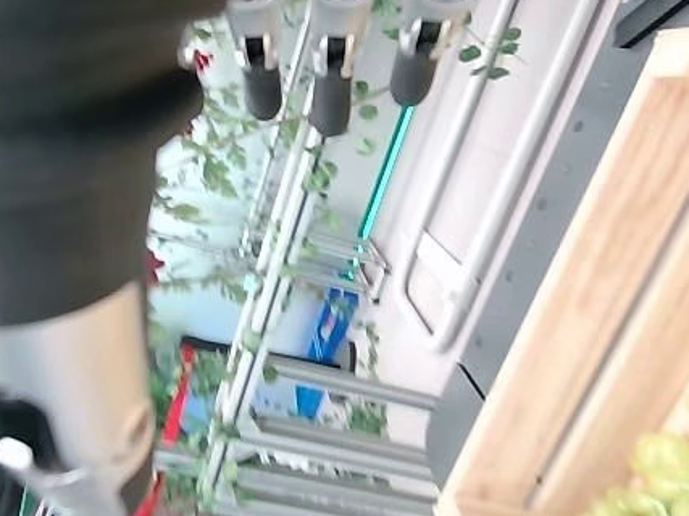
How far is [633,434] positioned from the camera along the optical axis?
1.304ft

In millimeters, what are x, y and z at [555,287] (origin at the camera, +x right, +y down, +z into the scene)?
(138, 19, 369)

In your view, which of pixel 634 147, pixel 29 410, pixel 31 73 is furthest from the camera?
pixel 634 147

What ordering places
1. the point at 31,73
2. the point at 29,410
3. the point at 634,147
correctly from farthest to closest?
the point at 634,147 → the point at 29,410 → the point at 31,73

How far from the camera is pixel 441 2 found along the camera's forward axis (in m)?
0.133

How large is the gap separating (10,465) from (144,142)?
61mm

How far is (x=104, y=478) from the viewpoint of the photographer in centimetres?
8.9

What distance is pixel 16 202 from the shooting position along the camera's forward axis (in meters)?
0.056

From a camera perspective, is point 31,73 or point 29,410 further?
point 29,410

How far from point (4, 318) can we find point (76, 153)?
0.090 ft

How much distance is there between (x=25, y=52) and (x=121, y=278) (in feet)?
0.116

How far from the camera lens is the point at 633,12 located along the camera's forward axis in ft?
1.872

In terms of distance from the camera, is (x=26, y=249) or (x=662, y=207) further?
(x=662, y=207)

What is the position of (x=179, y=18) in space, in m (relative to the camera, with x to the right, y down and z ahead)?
(-0.019, -0.028, 0.056)

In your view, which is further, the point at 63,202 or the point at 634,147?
the point at 634,147

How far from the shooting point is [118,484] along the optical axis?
94mm

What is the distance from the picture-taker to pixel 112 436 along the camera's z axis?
0.277 ft

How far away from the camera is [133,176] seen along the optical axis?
2.55 inches

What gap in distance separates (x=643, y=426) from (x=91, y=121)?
0.434 metres

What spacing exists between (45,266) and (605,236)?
1.187 feet

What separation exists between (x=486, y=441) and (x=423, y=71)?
30.4 centimetres

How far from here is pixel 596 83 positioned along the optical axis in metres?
0.625

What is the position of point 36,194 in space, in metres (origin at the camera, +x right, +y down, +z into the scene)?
(-0.037, -0.008, 0.056)
